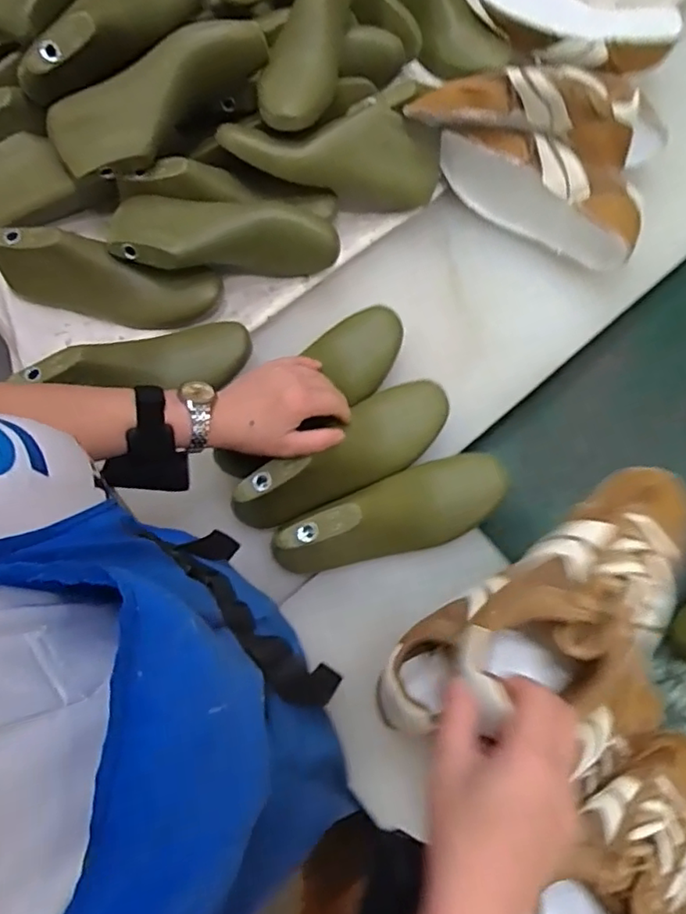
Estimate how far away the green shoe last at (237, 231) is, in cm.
61.7
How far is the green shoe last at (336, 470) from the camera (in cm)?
56.7
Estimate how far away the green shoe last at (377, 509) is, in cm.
54.1
